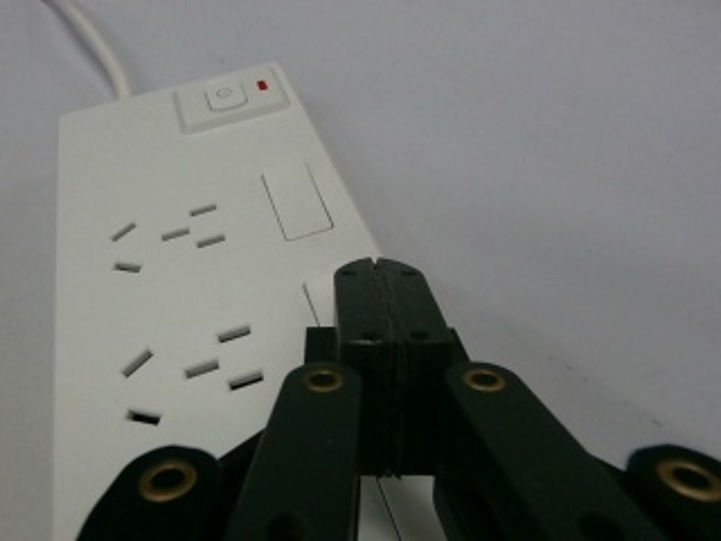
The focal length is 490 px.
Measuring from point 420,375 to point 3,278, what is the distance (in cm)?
15.2

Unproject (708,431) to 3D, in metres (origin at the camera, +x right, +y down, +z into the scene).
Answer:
(0.084, 0.039, 0.123)

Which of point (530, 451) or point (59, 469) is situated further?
point (59, 469)

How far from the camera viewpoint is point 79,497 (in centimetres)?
9.3

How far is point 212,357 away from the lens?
11.1 cm

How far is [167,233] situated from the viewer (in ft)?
0.44

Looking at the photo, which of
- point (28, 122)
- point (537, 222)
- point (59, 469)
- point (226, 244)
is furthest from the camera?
point (28, 122)

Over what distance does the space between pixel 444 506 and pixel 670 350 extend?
96mm

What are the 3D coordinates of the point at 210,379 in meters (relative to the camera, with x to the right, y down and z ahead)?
(-0.033, 0.024, 0.107)

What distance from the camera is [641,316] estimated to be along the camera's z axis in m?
0.14

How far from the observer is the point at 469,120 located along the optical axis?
0.20 m

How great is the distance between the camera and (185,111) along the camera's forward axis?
0.17 m

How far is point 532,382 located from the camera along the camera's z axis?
0.13 meters

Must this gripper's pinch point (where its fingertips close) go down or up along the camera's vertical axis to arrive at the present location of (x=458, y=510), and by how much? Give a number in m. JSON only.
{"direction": "down", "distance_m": 0.027}

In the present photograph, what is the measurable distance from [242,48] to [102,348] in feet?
0.59

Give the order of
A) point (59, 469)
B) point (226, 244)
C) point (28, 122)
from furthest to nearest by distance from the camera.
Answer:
point (28, 122) → point (226, 244) → point (59, 469)

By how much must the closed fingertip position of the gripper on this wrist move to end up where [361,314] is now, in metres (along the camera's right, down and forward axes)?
(-0.002, 0.001, -0.030)

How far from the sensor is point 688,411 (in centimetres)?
12.6

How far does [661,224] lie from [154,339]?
158mm

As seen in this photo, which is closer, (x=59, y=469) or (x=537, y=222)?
(x=59, y=469)

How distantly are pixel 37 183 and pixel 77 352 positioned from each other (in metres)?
0.11

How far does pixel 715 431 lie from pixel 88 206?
0.18 meters

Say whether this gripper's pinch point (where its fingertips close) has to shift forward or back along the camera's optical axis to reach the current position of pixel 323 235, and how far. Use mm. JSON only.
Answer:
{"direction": "forward", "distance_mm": 19}

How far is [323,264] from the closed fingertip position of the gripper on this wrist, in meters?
0.02

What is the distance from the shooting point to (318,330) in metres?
0.09

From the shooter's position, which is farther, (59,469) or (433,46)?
(433,46)

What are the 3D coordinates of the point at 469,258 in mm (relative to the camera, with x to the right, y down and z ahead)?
(34, -4, 157)
